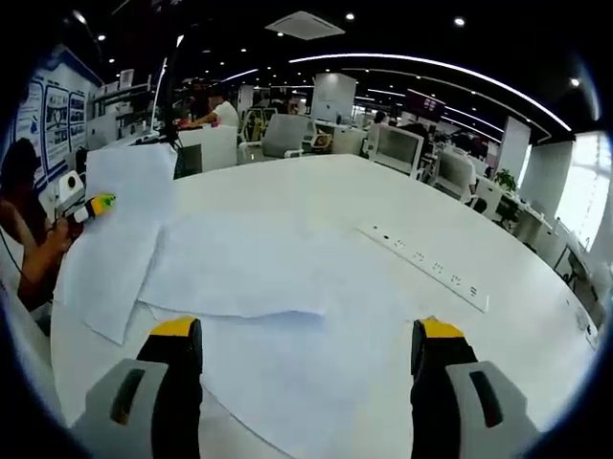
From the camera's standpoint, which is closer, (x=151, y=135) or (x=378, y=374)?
(x=378, y=374)

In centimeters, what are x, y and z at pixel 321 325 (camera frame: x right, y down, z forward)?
(1.5, 10.0, 19.8)

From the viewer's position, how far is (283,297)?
224mm

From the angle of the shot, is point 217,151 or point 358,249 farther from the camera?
point 217,151

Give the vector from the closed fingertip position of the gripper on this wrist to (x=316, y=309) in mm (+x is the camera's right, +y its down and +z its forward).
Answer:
(0, 32, 88)

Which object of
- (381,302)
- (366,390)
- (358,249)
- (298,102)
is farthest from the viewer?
(298,102)

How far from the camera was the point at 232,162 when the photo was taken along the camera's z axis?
1.995m

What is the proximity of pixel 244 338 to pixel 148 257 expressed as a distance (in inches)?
7.73

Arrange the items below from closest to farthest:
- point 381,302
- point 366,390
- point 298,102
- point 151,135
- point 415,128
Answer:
point 366,390
point 381,302
point 151,135
point 415,128
point 298,102

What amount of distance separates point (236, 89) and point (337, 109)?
9.846 feet

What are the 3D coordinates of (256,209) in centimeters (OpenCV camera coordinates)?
(-9.9, -4.4, 38.5)

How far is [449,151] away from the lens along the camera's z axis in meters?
1.685

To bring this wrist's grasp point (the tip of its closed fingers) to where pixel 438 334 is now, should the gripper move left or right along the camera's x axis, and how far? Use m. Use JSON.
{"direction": "right", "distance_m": 0.052}

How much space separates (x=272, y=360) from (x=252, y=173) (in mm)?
519

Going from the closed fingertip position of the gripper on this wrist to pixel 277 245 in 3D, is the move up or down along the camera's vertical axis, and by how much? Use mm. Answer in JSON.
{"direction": "up", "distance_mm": 36}

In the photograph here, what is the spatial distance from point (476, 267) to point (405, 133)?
1.598 m

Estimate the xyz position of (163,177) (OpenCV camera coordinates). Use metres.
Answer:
(-0.190, -0.073, 0.211)

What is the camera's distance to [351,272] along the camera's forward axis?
273 millimetres

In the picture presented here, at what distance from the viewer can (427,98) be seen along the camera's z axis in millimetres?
1896

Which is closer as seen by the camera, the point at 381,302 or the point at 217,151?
the point at 381,302

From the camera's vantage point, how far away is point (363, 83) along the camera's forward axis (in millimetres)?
4634

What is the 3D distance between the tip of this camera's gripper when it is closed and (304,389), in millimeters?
85

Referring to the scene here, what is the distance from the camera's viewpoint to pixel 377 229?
376 mm

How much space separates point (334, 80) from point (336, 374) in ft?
20.599

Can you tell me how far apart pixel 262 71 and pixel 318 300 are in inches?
246.60

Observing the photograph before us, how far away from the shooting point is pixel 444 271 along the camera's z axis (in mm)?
291

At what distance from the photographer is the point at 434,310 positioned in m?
0.221
